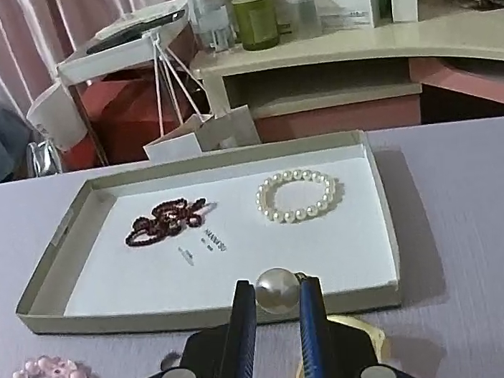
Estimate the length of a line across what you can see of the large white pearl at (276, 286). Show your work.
Actual span ≈ 1.4 cm
Endpoints: (276, 268), (276, 312)
Span in pixels = 312 - 268 = 44 px
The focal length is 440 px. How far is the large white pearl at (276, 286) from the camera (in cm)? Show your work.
Distance = focal length × actual span / span in pixels = 440 × 1.4 / 44 = 14.0 cm
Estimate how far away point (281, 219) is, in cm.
37.1
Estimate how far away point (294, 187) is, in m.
0.406
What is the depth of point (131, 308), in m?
0.325
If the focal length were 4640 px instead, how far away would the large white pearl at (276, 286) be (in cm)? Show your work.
Distance = focal length × actual span / span in pixels = 4640 × 1.4 / 44 = 147.6 cm
